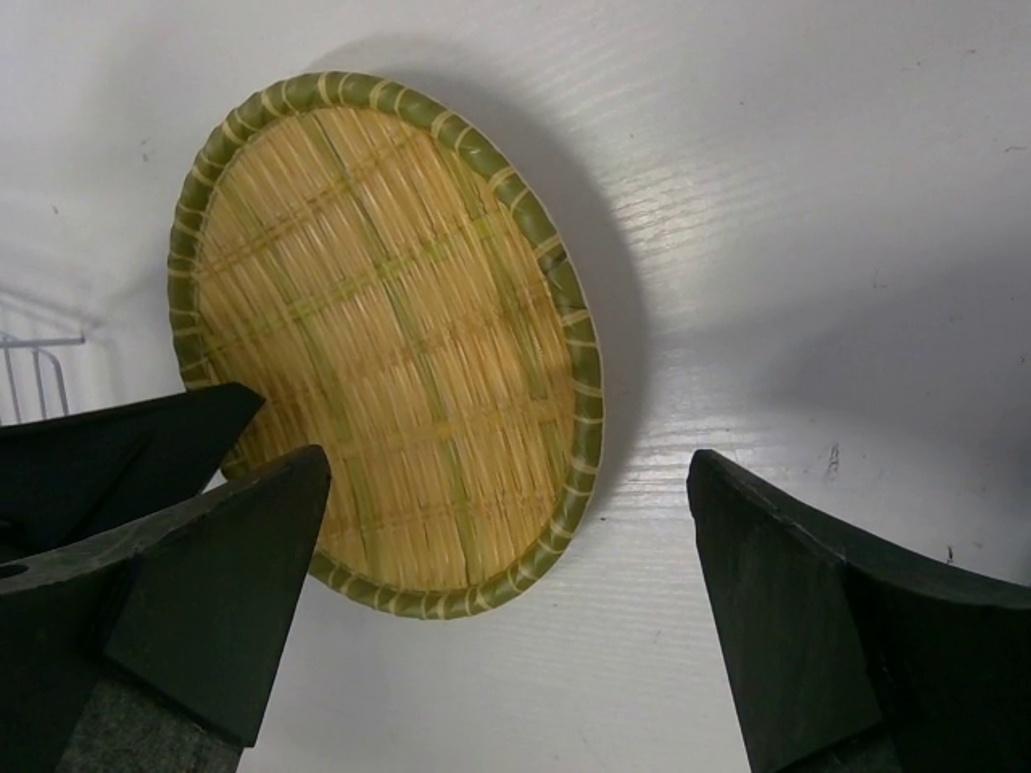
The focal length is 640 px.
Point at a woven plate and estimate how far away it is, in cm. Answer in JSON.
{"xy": [371, 272], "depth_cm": 19.7}
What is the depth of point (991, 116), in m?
0.125
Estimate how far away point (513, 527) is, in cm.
19.3
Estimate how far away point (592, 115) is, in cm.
16.3
